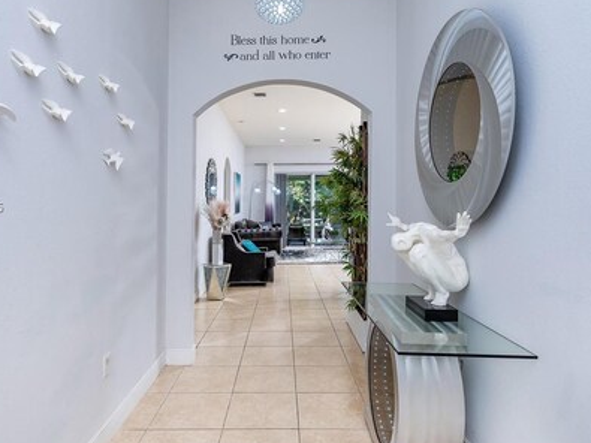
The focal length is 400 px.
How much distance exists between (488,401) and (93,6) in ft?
9.21

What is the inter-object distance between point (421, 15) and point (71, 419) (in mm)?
3234

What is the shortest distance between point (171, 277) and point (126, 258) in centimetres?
93

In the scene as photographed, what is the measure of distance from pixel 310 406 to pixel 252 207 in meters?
10.3

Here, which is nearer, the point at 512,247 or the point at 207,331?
the point at 512,247

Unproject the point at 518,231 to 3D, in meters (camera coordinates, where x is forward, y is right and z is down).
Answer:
(1.67, 0.91, 0.04)

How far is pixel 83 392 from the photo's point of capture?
2.04m

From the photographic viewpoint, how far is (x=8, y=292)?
146cm

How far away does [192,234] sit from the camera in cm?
353

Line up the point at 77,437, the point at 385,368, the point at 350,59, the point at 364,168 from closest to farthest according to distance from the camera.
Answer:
the point at 77,437 < the point at 385,368 < the point at 350,59 < the point at 364,168

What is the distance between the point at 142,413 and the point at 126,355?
0.42 m

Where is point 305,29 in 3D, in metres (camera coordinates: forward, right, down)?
(3.47, 0.09, -1.68)

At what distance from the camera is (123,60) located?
252 cm

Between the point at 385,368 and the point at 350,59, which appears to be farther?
the point at 350,59

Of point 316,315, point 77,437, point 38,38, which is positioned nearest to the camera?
point 38,38

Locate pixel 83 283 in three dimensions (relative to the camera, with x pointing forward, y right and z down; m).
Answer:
(2.01, -1.06, 0.31)

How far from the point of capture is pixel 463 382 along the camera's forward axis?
6.91 ft

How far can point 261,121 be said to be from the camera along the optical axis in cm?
915

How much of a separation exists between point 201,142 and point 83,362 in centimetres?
491

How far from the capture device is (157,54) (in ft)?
10.4

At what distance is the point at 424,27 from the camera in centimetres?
278

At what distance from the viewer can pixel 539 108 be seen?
1.52m

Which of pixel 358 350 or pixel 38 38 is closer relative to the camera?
pixel 38 38
